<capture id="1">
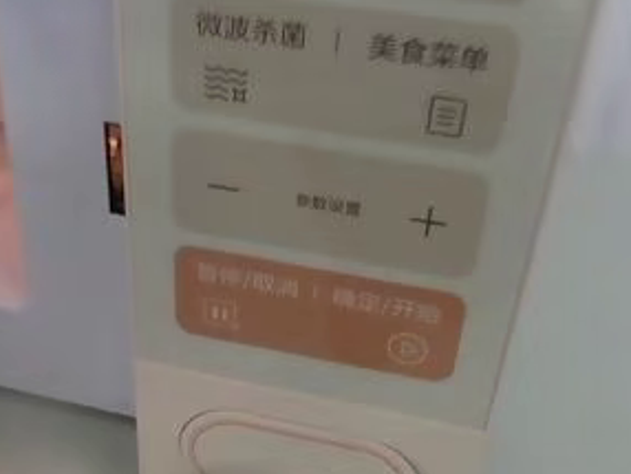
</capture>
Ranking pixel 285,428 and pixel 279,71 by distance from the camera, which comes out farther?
pixel 285,428
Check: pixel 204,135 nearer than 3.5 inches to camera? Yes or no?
no
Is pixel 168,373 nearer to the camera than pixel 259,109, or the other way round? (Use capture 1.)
pixel 259,109
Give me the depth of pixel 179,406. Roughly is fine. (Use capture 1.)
8 inches
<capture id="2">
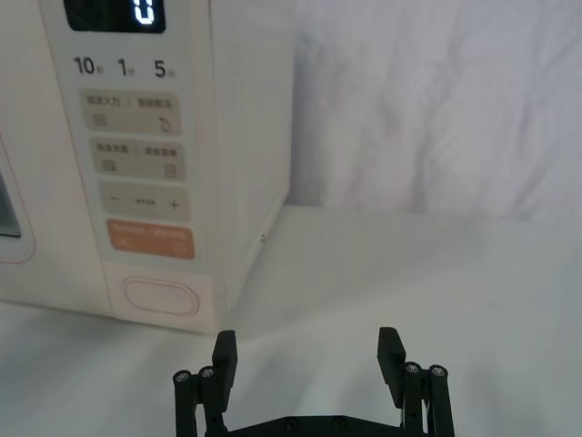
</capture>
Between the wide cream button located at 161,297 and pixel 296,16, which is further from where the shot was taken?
pixel 296,16
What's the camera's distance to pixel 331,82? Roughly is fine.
19 inches
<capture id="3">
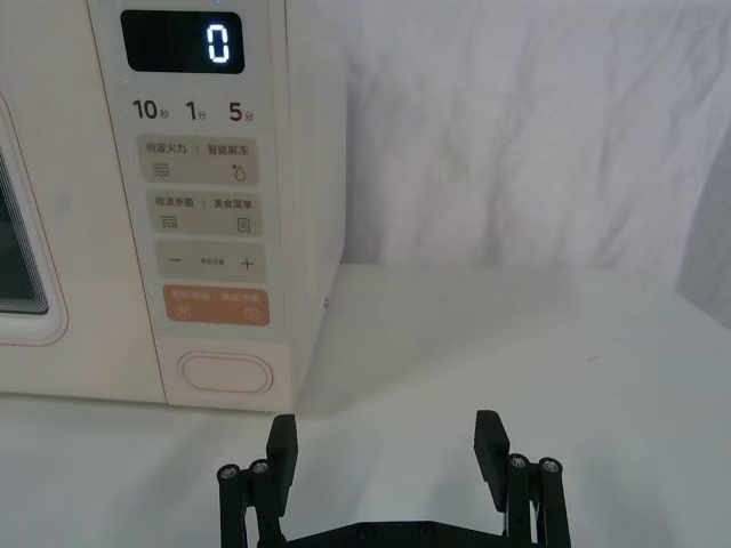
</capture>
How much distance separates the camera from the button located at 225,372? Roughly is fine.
11 inches
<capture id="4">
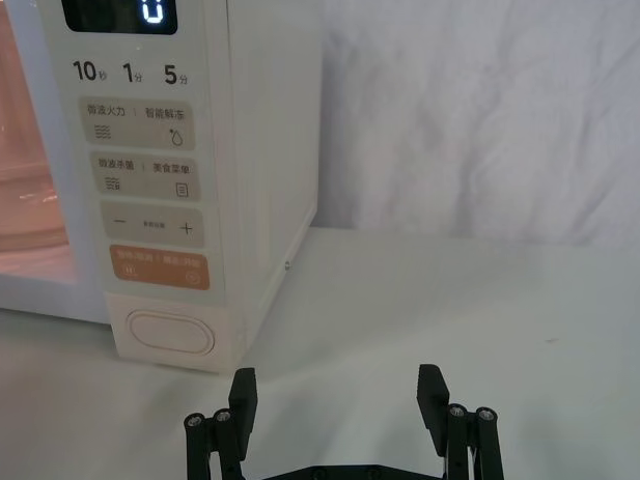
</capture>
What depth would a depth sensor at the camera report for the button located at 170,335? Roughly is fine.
10 inches
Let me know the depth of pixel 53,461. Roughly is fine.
8 inches
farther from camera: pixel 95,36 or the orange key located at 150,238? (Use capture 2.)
the orange key located at 150,238
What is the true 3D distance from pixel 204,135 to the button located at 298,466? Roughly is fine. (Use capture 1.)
3 inches
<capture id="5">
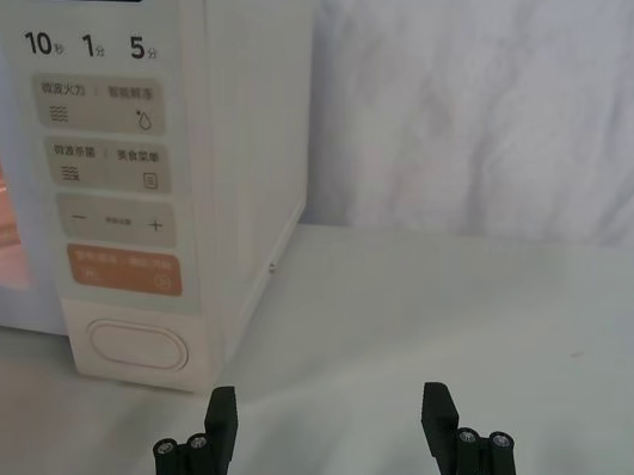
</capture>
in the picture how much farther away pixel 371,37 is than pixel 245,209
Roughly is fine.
8 inches
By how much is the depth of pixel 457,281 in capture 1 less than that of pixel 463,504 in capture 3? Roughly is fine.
3 inches
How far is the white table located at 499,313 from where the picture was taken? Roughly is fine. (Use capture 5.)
14 inches
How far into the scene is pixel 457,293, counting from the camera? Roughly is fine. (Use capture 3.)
19 inches
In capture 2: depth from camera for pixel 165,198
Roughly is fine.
8 inches
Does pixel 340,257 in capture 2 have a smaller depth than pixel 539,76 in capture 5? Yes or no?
yes
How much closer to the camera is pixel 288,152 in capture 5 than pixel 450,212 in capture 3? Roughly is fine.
8 inches
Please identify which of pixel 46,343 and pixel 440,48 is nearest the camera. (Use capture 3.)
pixel 46,343
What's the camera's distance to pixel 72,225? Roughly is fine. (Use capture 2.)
9 inches
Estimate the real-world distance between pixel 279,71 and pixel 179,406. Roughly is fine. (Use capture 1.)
3 inches
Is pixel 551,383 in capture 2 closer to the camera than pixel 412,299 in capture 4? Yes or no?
yes
